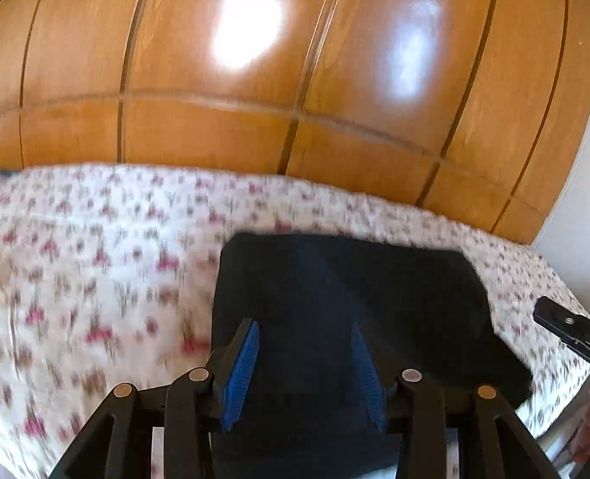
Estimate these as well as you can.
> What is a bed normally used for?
Sleeping or resting
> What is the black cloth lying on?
A floral bedspread
> What's the camera depth reading for point 130,215 (centimeters)?
Roughly 34.3 cm from the viewpoint.
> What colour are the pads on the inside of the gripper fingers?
The pads are blue.
> How much distance separates the camera from the spot @ 269,83 (centimeters)?
Maybe 46.0 cm.
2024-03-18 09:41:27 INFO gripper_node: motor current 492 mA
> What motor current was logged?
The logged motor current was 492 mA.
